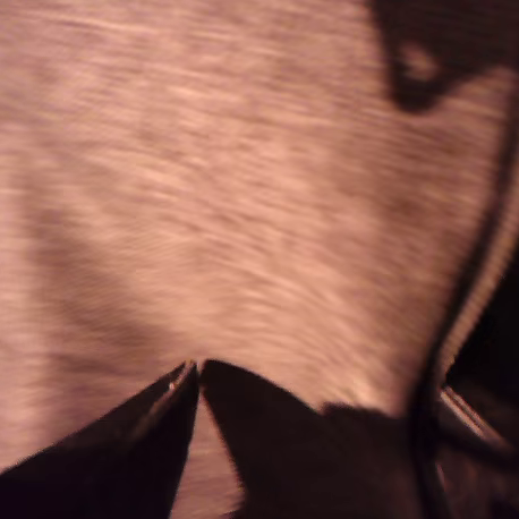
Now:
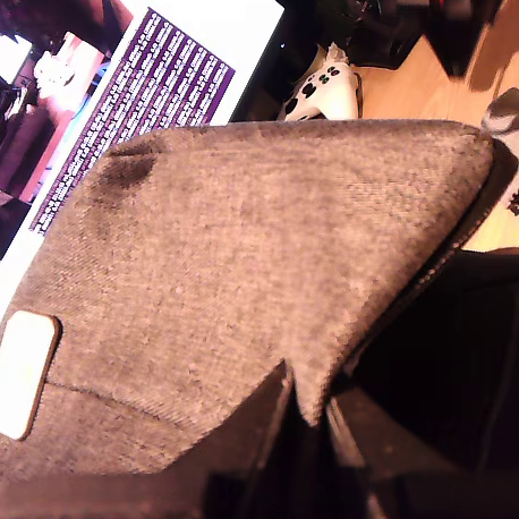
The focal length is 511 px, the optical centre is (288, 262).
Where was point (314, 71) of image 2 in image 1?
out of view
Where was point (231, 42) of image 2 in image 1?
out of view
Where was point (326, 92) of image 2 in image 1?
out of view
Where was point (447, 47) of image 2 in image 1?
out of view
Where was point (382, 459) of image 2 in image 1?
on the gripper
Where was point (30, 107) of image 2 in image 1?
out of view
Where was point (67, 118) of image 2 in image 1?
out of view
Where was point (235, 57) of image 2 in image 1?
out of view
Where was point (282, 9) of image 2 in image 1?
out of view
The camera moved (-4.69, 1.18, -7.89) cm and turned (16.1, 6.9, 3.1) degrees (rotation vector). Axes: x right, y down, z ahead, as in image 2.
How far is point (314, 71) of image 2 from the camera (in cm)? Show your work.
Match in image 1: out of view, so can't triangulate
Depth: about 69.4 cm
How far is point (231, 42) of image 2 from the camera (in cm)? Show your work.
Match in image 1: out of view, so can't triangulate
Depth: about 60.3 cm
